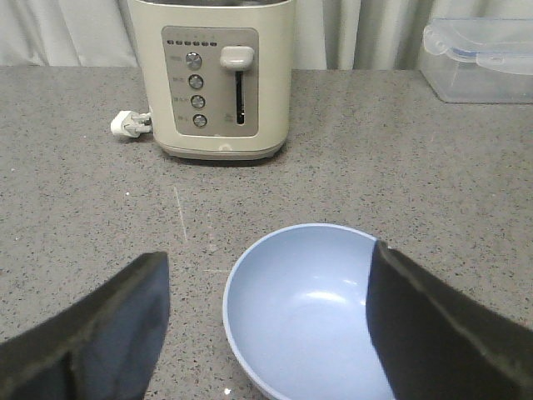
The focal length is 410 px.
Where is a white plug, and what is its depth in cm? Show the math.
Position in the image: (129, 126)
Endpoints: (131, 111), (131, 137)
Apparent span = 137 - 111 = 26 px
Actual span ~ 3.1 cm
Distance from the camera = focal length * actual span / apparent span = 410 * 3.1 / 26 = 48.9 cm
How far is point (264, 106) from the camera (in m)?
0.399
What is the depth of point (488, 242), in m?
0.373
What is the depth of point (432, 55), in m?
0.571
